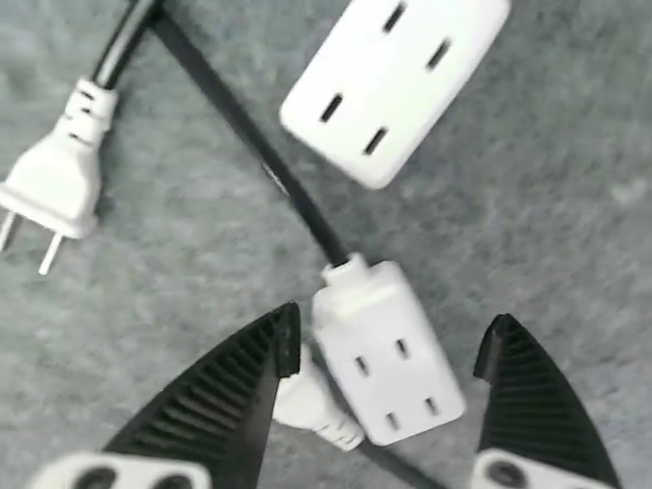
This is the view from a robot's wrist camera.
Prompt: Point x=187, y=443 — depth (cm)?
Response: 8.0

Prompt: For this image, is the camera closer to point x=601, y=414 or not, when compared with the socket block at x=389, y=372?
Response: no

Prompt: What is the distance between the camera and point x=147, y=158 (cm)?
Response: 12.7

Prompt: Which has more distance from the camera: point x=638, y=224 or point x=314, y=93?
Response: point x=638, y=224

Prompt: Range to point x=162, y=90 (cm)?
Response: 12.1

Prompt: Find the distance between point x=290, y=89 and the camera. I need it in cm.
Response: 12.2

